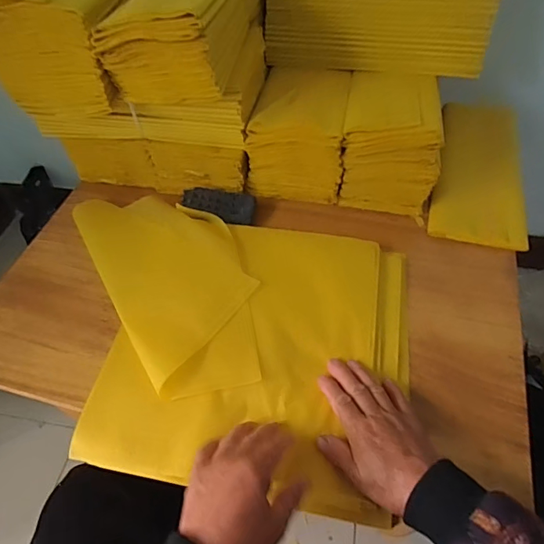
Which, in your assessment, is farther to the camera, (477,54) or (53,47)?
(477,54)

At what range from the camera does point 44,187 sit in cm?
116.6

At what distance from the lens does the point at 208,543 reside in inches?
11.83

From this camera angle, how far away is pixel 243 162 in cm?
60.4

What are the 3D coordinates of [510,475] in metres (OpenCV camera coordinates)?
(0.230, 0.197, 0.408)

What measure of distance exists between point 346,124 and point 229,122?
0.154 meters

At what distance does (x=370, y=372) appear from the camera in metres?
0.464

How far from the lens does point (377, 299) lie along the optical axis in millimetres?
518

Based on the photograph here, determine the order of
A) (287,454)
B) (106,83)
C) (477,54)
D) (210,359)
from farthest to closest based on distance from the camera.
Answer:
(477,54) → (106,83) → (210,359) → (287,454)

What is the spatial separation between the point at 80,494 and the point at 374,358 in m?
0.357

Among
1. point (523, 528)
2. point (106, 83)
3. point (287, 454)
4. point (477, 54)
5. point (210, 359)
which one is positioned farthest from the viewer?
point (477, 54)

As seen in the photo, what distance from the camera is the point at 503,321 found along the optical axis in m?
0.502

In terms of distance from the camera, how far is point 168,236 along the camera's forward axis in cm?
57.0

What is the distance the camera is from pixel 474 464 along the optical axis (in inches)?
16.59

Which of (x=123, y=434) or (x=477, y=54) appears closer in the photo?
(x=123, y=434)

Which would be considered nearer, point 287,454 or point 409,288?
point 287,454

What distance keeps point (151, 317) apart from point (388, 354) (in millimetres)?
277

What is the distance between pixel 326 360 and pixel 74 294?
0.342 m

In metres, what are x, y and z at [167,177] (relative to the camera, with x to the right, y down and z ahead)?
(-0.161, -0.146, 0.655)

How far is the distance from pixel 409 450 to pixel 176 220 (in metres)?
0.402

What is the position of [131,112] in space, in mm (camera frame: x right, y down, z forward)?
(-194, -220, 585)

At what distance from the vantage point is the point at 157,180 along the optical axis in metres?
0.661

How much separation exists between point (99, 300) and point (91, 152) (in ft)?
0.805
